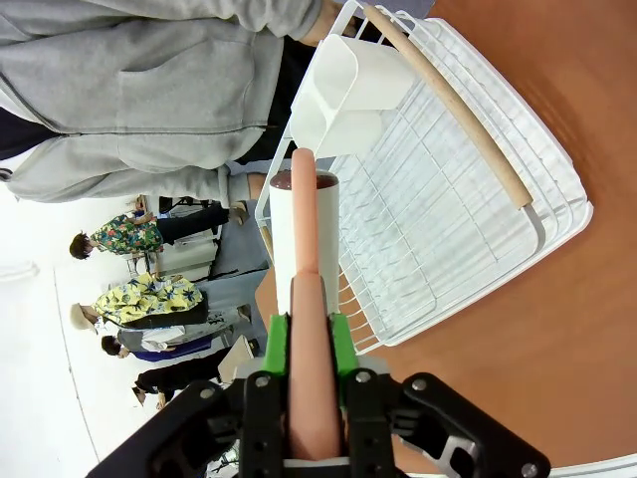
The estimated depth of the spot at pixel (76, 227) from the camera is 436 cm.
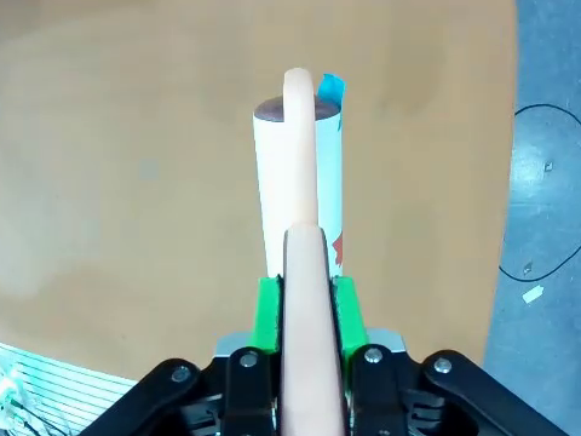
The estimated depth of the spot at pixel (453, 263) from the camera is 42 cm.
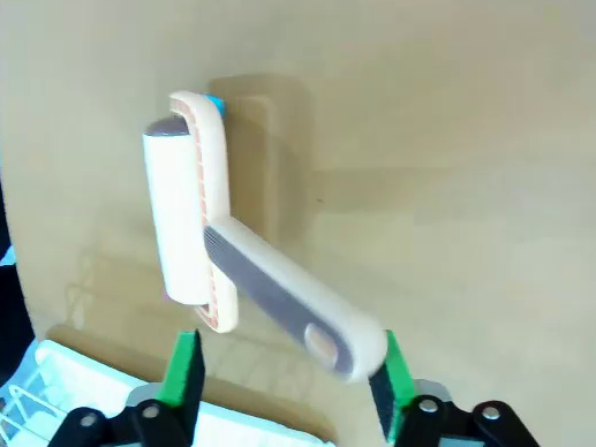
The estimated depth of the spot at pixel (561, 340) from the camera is 24 cm.
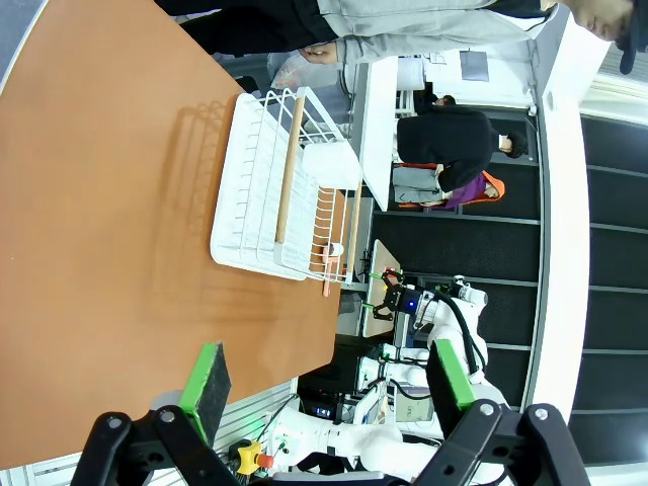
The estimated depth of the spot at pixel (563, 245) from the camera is 365 cm.
